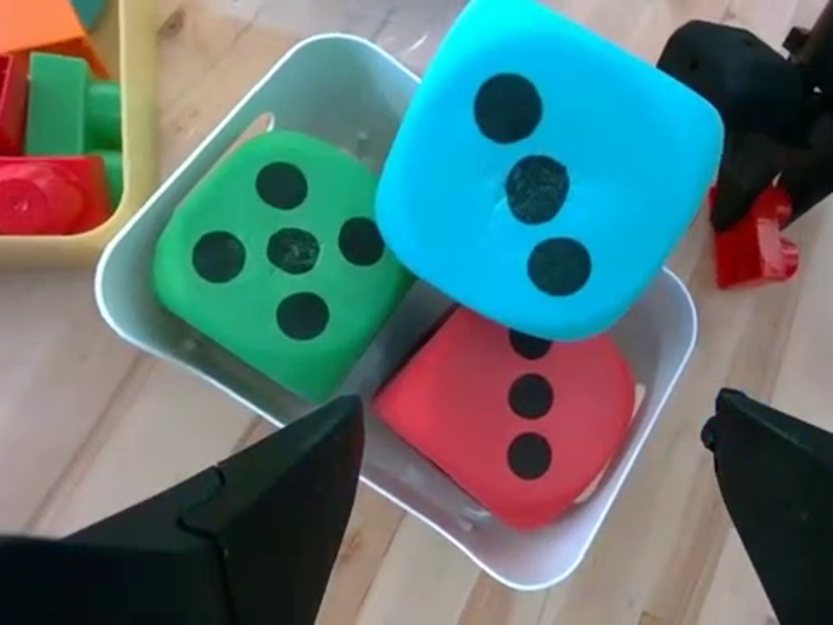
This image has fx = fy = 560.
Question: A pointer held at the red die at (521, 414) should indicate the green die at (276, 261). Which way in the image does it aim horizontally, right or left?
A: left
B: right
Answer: A

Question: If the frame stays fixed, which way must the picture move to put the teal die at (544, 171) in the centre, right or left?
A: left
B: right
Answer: A

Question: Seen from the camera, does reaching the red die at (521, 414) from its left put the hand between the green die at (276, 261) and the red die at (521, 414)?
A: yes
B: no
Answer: A

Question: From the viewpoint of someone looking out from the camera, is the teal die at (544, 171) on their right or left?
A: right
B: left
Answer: A

